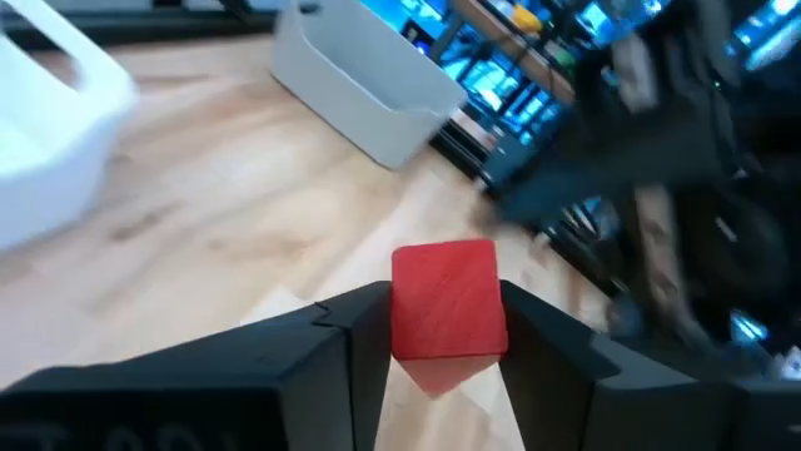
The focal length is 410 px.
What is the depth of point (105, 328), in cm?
19.3
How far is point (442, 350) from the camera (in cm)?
9.1
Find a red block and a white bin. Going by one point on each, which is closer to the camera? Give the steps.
Red block: pixel (448, 320), depth ≈ 9.4 cm
White bin: pixel (352, 43), depth ≈ 49.5 cm
Compare the depths: 9.4 < 49.5
Closer: red block
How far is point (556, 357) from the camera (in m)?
0.068
